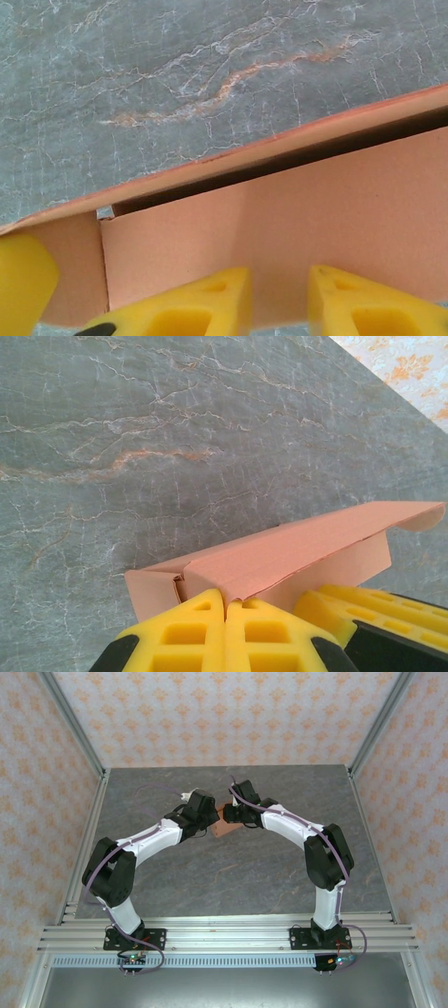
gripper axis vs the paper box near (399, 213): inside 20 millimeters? No
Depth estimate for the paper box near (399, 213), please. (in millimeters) About 85 millimeters
